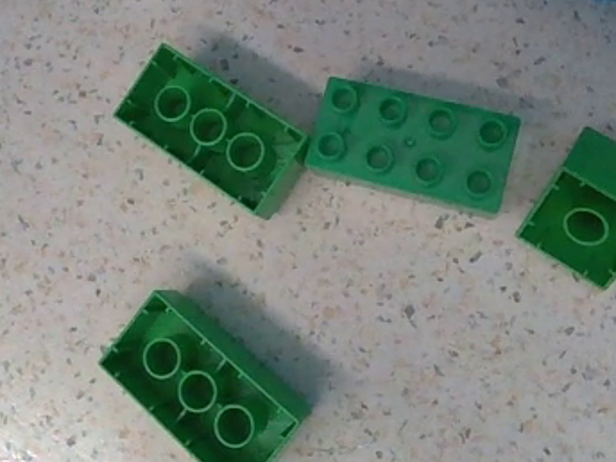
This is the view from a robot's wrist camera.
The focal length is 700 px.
With a gradient filter shading the upper part of the frame, which of the small green brick seen at column 434, row 149 or the green lego seen at column 212, row 394 receives heavier shading?
1: the green lego 2: the small green brick
Answer:
2
When handing tools across in bottom-to-top image order, which of the small green brick seen at column 434, row 149 or the green lego seen at column 212, row 394 passes over last?
1: the green lego 2: the small green brick
Answer:
2
Which edge of the small green brick seen at column 434, row 149, left or right as the camera sees it, should a person grab to hold it at the end farthest from the gripper?
1: right 2: left
Answer:
1
If a sideways scanning beam hits the green lego seen at column 212, row 394 after the small green brick seen at column 434, row 149, is it travelling toward the right or left?
1: right 2: left
Answer:
2
